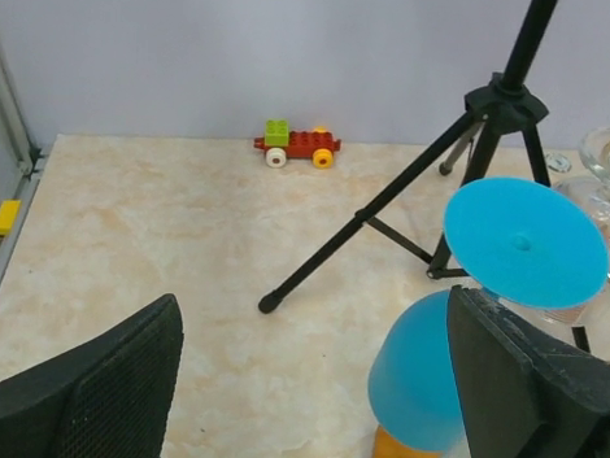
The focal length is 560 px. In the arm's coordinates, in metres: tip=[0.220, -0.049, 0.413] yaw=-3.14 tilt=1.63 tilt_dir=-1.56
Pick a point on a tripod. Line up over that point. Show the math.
Tripod: pixel (505, 112)
Spot straight below the gripper: below the picture
Offset right in the picture ≈ 0.159 m
Offset up in the picture ≈ 0.292 m
Picture right, in the arm's axes = (cos(yaw), sin(yaw)) = (cos(-3.14), sin(-3.14)) = (-1.000, -0.002)
Picture up, in the arm's axes = (-sin(yaw), cos(yaw)) = (0.002, -1.000)
Move = offset right × picture right + offset up × picture up = 0.159 × (-1.000, -0.002) + 0.292 × (0.002, -1.000) = (-0.158, -0.292) m
New position = tip + move = (0.220, -0.049) + (-0.158, -0.292) = (0.062, -0.341) m
Distance to move = √((-0.158)² + (-0.292)²) = 0.332 m
Lined up to begin with (within 0.02 m)? 0.332 ≥ 0.02, so no
